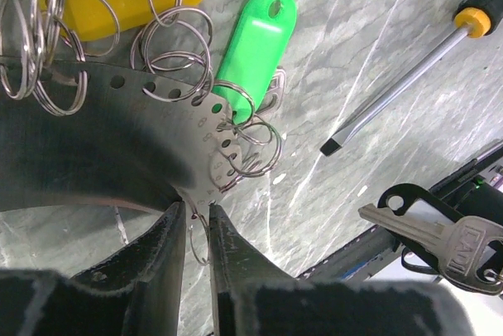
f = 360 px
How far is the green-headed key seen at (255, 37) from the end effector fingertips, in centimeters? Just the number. 7.1
